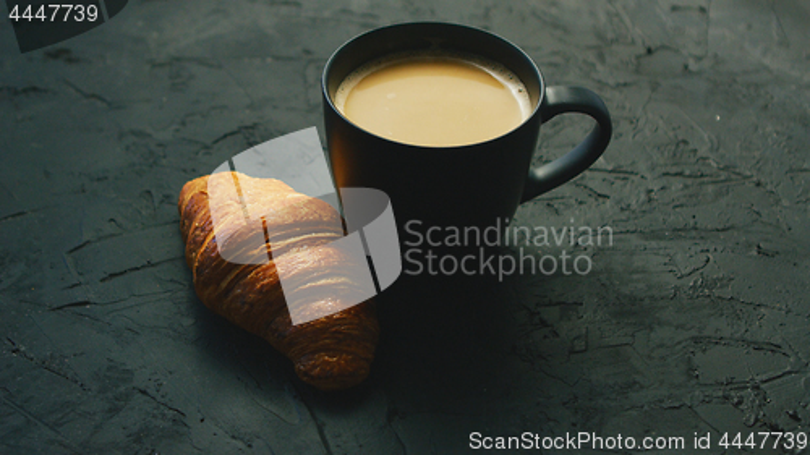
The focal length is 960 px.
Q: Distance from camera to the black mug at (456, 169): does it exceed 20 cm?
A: yes
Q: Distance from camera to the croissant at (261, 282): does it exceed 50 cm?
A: no
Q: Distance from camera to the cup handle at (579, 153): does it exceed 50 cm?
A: no
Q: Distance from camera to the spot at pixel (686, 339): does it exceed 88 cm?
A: no
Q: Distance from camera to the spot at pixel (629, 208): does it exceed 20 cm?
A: yes
